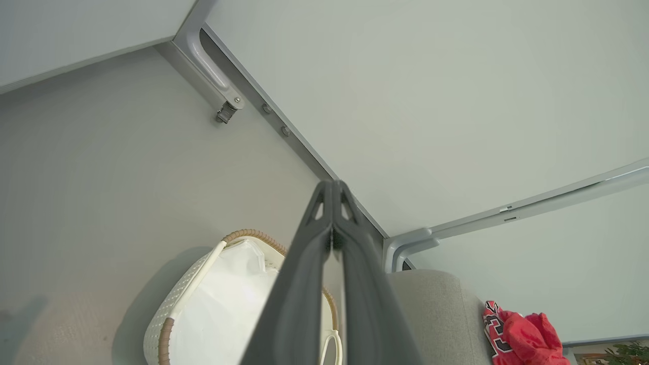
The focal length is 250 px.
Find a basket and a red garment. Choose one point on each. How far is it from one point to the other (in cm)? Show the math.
Basket: pixel (160, 326), depth: about 30.6 cm
Red garment: pixel (524, 338), depth: about 48.5 cm
Gap in the image plane: about 64.5 cm
Depth gap = 48.5 - 30.6 = 17.9 cm
Straight-line distance = sqrt(gap in the image plane^2 + depth gap^2) = sqrt(64.5^2 + 17.9^2) = 66.9 cm
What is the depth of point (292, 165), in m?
0.833
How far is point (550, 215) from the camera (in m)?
0.771
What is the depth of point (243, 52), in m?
0.667
